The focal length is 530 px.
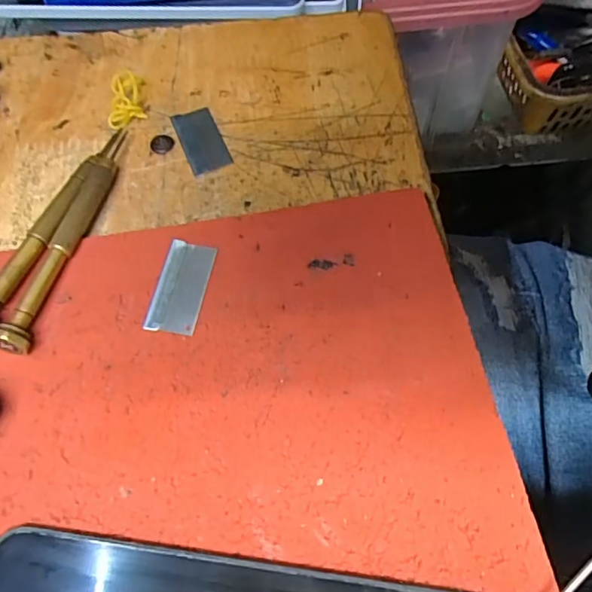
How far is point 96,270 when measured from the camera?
0.207 metres

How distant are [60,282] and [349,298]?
4.37 inches

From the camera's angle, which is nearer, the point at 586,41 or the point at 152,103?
the point at 152,103

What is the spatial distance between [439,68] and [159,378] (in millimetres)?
326

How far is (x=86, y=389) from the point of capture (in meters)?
0.186

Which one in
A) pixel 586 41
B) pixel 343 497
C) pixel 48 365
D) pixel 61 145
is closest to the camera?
pixel 343 497

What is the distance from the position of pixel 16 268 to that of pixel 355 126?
0.512 feet

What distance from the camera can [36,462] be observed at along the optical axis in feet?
0.572

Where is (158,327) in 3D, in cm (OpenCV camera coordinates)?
(-5.1, 1.2, 19.5)

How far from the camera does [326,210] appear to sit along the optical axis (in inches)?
8.55

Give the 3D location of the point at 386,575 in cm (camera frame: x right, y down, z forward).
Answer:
(2.7, 8.3, 15.7)

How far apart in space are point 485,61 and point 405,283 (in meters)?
0.276

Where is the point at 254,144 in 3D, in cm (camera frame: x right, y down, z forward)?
(-1.9, -6.9, 24.2)

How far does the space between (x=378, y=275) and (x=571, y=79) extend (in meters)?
0.312

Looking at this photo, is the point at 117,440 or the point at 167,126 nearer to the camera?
the point at 117,440

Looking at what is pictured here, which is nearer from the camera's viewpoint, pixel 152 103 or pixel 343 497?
pixel 343 497

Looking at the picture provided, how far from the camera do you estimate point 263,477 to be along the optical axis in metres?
0.171

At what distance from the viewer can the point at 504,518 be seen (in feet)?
0.534

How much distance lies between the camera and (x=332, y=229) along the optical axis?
0.699 feet

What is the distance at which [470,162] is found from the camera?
1.523ft

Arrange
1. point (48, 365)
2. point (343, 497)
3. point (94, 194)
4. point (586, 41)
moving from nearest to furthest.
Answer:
point (343, 497), point (48, 365), point (94, 194), point (586, 41)

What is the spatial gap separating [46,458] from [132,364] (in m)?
0.040

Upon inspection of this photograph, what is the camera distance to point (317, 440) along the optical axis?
176 mm
